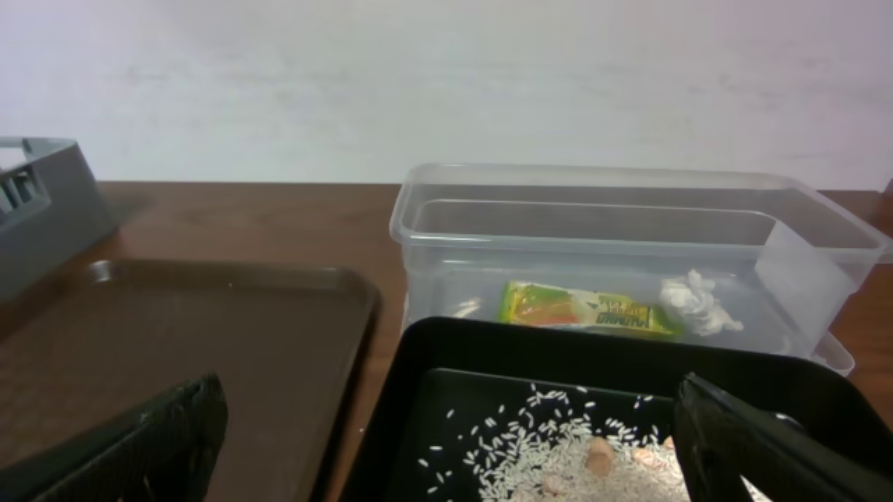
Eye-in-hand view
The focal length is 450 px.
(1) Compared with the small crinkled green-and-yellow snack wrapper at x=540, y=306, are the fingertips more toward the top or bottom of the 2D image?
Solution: The fingertips are nearer the bottom of the 2D image than the small crinkled green-and-yellow snack wrapper at x=540, y=306.
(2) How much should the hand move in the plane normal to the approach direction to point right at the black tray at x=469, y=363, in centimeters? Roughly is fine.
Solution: Move 2 centimeters to the right and 14 centimeters down.
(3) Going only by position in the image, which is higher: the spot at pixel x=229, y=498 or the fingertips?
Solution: The fingertips are higher in the image.
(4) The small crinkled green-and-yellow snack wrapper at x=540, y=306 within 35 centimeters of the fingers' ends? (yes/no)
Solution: yes
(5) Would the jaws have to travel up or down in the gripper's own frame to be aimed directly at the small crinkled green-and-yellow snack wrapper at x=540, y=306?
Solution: Move down.
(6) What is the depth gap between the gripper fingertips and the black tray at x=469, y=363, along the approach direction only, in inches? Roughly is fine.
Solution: Approx. 7 inches.
